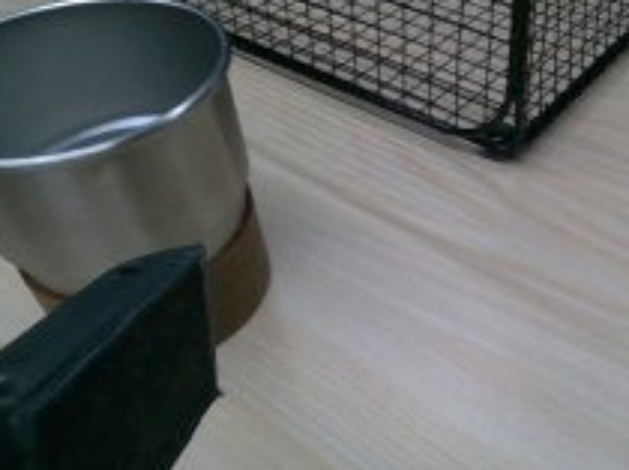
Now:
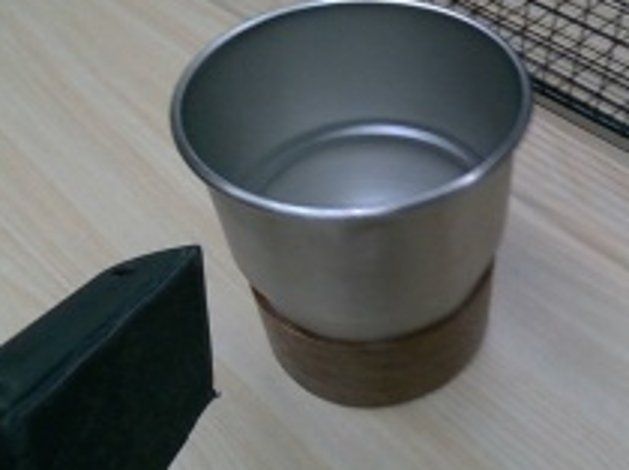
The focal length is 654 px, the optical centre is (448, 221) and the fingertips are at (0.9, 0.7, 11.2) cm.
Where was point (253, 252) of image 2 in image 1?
[7, 232]
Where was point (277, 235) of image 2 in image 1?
[19, 203]
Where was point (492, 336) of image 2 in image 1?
[273, 298]
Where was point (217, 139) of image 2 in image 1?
out of view
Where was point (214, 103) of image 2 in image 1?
out of view
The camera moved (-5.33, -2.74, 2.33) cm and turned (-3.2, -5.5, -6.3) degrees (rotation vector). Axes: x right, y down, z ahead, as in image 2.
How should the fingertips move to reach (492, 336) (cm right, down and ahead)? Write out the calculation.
Match in image 1: (273, 298)
Lens distortion: small
With the camera's turn undone = (273, 298) rotated by (3.2, 5.5, 6.3) degrees = (334, 244)
Parallax in x = 334 - 492 = -158 px
Pixels from centre = 334 - 448 = -114 px
Depth = (focal length · move right - pixels from centre · move ahead) / parallax = (654 · (-5.33) - (-114) · 2.33) / (-158) = (-3485.82 - (-265.62)) / (-158) = -3220.2 / (-158) = 20.4 cm
Right of the camera = (x - centre x) · depth / focal length = (492 - 448) · 20.4 / 654 = 1.4 cm
Down from the camera = (y - centre y) · depth / focal length = (336 - 221) · 20.4 / 654 = 3.6 cm
From the fingertips = (right, down, depth) - fingertips = (1.4, 3.6, 20.4) - (0.9, 0.7, 11.2) = (0.5, 2.9, 9.2) cm
Between the fingers? no
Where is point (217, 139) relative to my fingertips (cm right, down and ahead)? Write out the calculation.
Match in image 1: out of view, so can't triangulate
Depth ≈ 15.9 cm
Right of the camera = (x - centre x) · depth / focal length = (217 - 448) · 15.9 / 654 = -5.6 cm
Down from the camera = (y - centre y) · depth / focal length = (139 - 221) · 15.9 / 654 = -2.0 cm
From the fingertips = (right, down, depth) - fingertips = (-5.6, -2.0, 15.9) - (0.9, 0.7, 11.2) = (-6.5, -2.7, 4.7) cm
Between the fingers? no
